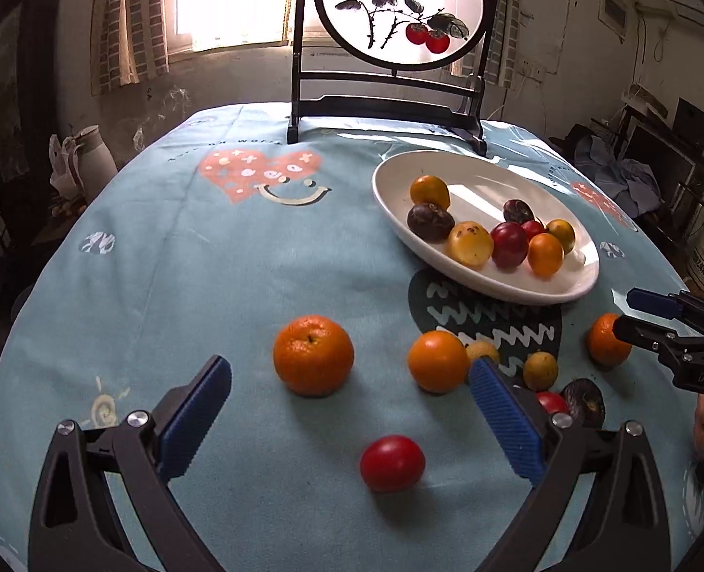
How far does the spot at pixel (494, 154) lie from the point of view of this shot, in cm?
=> 47.4
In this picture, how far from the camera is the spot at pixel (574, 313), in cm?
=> 21.8
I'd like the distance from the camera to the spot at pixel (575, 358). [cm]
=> 18.7
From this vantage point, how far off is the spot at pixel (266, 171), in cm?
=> 32.5
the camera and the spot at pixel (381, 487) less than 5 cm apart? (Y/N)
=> N
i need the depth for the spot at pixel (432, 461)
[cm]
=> 13.7
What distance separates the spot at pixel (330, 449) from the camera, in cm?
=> 13.9
